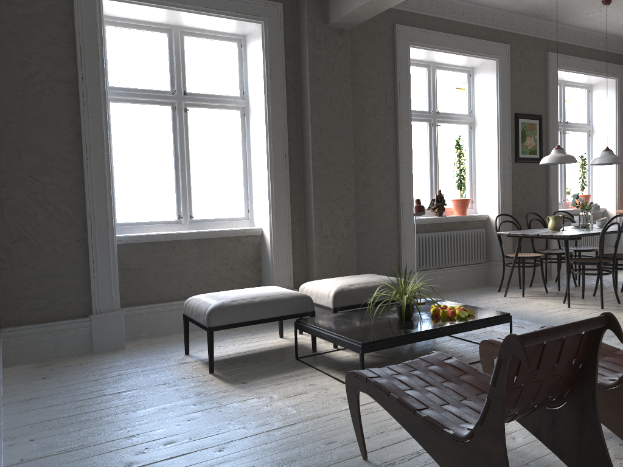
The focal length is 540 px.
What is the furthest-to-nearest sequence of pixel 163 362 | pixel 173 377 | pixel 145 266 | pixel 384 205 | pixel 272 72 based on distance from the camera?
pixel 384 205 → pixel 272 72 → pixel 145 266 → pixel 163 362 → pixel 173 377

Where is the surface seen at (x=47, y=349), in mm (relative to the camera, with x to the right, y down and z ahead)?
(-2167, 875, 4068)

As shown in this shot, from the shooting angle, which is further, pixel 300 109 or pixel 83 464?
pixel 300 109

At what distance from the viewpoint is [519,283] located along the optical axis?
21.2 feet

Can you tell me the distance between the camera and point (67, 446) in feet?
8.44

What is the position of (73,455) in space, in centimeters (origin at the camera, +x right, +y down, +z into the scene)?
(-121, 103, 249)

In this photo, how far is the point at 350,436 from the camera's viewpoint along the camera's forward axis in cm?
258

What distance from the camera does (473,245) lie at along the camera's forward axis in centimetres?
658

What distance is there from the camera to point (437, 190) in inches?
259

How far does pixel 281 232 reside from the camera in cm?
505

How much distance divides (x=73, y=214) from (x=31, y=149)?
0.55 meters

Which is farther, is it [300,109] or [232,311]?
[300,109]

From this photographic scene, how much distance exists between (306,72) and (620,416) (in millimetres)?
3841

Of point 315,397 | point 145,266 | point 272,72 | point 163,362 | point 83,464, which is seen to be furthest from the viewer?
point 272,72

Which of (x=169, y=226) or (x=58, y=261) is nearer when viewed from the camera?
(x=58, y=261)

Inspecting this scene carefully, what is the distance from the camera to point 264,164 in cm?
502

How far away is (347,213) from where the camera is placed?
17.2 feet

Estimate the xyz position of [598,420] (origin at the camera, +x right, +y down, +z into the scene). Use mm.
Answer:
(942, 669, 1926)

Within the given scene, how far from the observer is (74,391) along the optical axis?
11.0 feet

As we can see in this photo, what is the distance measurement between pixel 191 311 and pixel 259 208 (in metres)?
1.55

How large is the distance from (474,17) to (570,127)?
2.65 meters

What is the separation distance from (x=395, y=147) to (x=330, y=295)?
7.31ft

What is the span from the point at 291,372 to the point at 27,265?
7.03 ft
